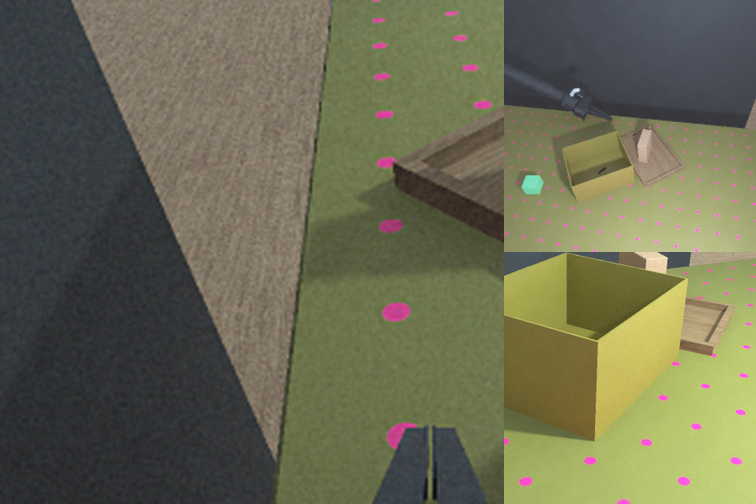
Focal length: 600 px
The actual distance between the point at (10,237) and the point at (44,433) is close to 0.145 m.
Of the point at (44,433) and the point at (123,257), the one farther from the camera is the point at (123,257).
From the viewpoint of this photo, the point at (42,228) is 0.554 m away.
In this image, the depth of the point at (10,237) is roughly 0.515 m.
